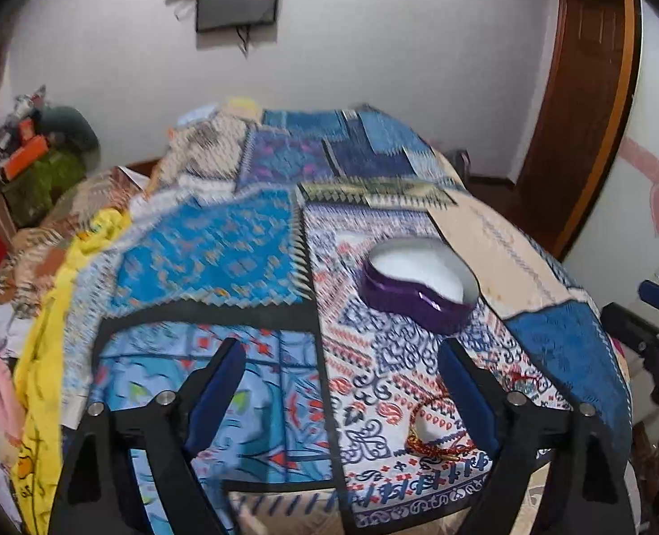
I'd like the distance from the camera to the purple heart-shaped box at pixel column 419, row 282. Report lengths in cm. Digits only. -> 19.8
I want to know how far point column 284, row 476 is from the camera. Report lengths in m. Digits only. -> 0.125
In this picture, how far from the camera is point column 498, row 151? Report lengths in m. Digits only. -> 1.714
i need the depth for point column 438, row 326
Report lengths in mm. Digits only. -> 201
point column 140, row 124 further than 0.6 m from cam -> yes
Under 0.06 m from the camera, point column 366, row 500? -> no
